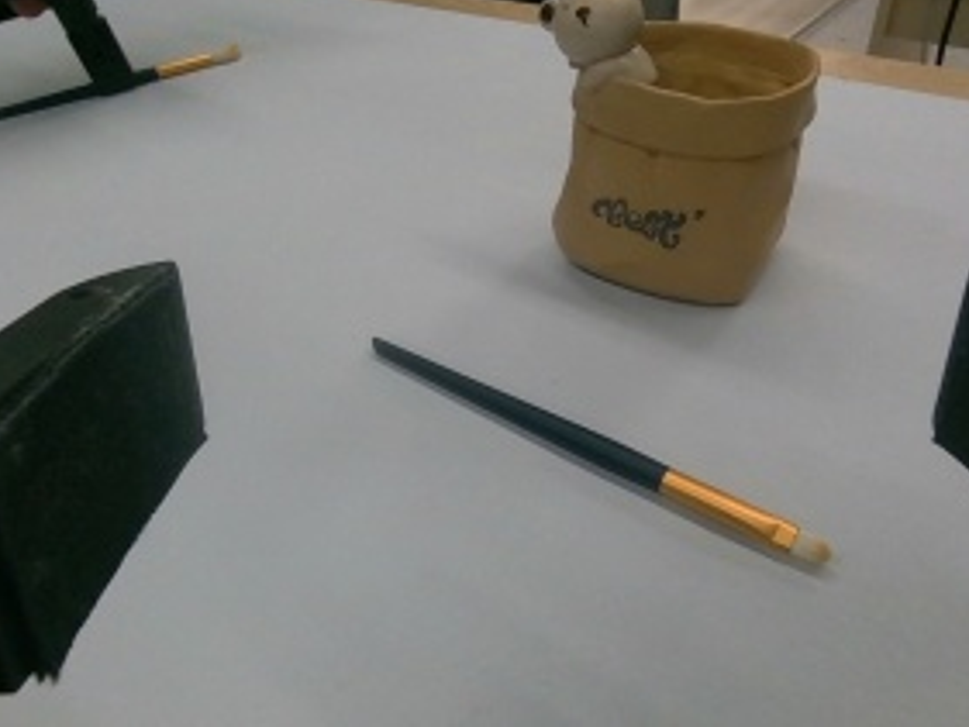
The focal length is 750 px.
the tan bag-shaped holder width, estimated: 7.1 cm.
